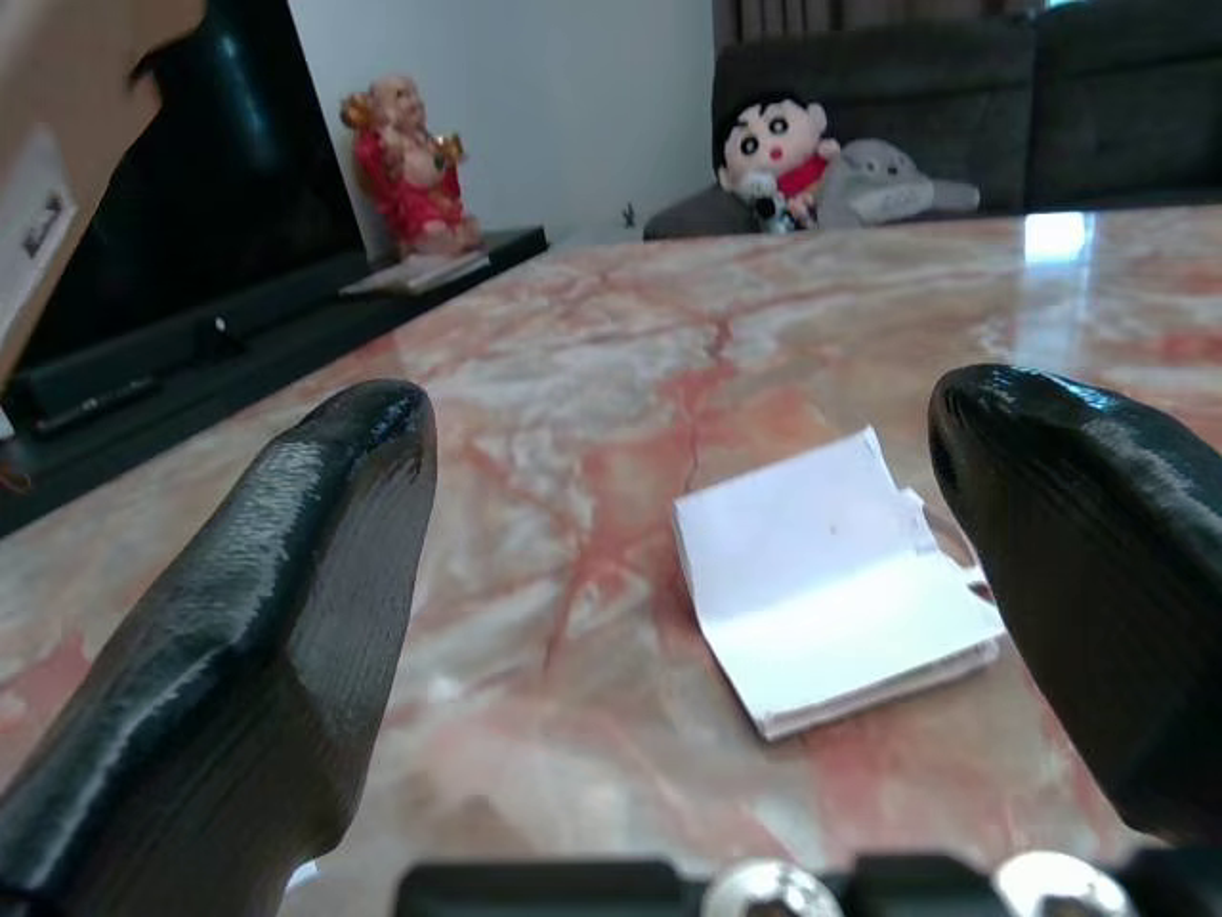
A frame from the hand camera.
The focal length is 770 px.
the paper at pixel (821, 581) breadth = 9 centimeters
